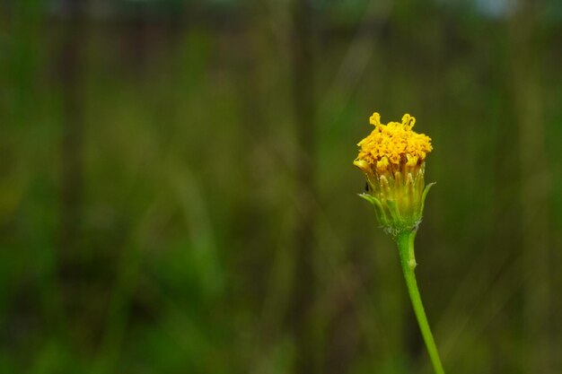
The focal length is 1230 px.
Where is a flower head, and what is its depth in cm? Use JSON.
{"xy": [395, 172], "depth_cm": 13.5}
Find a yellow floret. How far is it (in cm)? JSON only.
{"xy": [392, 145], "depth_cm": 13.6}
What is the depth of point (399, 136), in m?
0.14
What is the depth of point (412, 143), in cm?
13.7
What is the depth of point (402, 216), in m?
0.13
